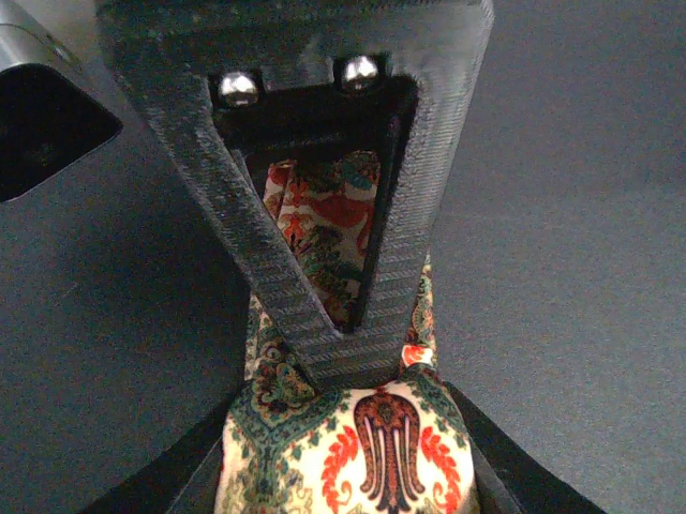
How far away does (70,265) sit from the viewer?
120 mm

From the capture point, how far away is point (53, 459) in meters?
0.091

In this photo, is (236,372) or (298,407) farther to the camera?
(236,372)

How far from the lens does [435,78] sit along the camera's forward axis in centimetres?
6.8

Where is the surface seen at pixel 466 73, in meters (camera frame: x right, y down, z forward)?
(0.021, -0.031, 0.070)

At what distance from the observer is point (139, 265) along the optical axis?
121 mm

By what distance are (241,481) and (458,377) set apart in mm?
59

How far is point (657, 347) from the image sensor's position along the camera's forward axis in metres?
0.110

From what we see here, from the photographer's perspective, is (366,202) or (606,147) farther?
(606,147)

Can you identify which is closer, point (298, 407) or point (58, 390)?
point (298, 407)

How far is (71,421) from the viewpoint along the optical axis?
96 millimetres

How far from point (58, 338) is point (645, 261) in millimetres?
167

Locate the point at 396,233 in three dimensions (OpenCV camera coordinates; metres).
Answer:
(0.010, -0.005, 0.077)

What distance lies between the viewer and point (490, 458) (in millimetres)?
60

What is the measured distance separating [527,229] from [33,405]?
0.142 m

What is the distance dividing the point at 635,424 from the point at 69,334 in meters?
0.142

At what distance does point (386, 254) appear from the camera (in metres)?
0.078

